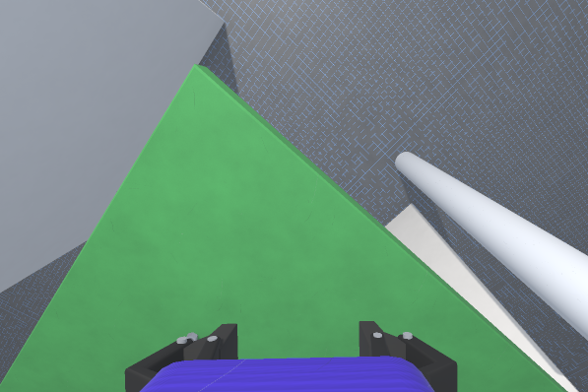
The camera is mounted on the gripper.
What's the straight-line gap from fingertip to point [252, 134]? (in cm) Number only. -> 18.6
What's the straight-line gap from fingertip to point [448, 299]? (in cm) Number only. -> 24.6
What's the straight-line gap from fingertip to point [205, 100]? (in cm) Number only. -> 21.7
